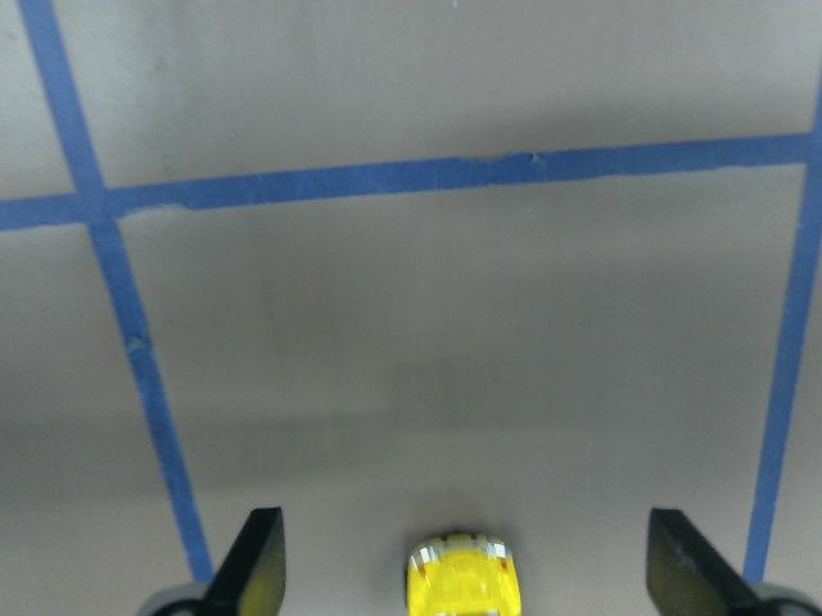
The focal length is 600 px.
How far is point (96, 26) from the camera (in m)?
0.177
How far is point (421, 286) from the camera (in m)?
0.211
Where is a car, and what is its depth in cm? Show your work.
Location: (460, 574)
Edges: (406, 574), (515, 574)
Size in the image = 515 − 406 = 109 px
Physical size ≈ 4.3 cm
Depth = focal length × physical size ÷ size in the image = 600 × 4.3 ÷ 109 = 23.7 cm
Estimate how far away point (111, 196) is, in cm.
19.6
